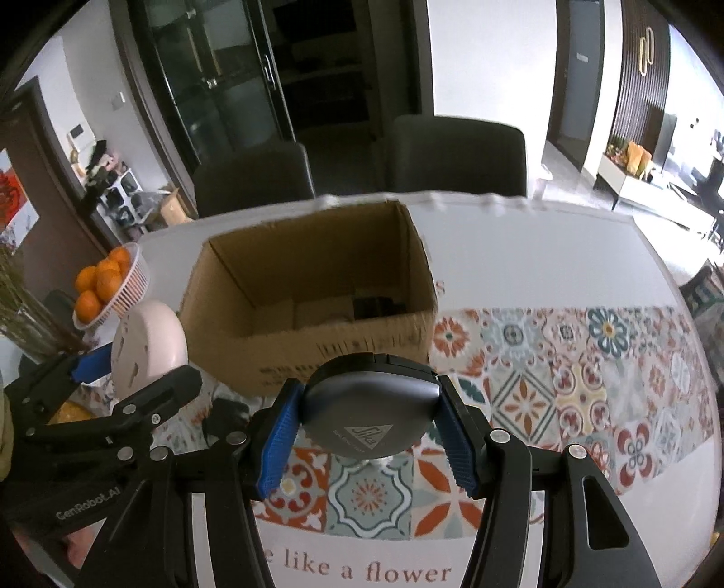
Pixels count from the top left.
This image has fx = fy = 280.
Going straight from the grey puck at (368, 407) to the basket at (131, 280) covers 61.5 cm.
Measured in 3D, the distance from the spot at pixel (434, 526) to the spot at pixel (337, 122) is 340.4 cm.
Seen from the camera, the basket at (131, 280) lies at a depth of 43.7 cm.
The estimated distance from the spot at pixel (590, 321) to the spot at pixel (455, 150) is 52.9 cm.
Judging by eye, the grey puck at (368, 407) is 9.8 cm from the camera.
The distance between the lens and the spot at pixel (505, 192) is 63.4 cm.
Straight-line distance, the spot at pixel (197, 193) to the spot at pixel (562, 265): 89.4 cm.
